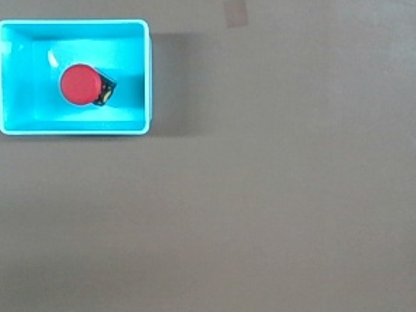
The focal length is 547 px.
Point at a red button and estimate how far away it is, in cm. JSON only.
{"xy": [80, 85], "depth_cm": 50.8}
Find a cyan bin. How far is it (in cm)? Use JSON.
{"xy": [124, 61], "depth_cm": 58.5}
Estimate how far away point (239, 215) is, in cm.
59.7
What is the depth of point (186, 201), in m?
0.596
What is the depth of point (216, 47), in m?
0.584
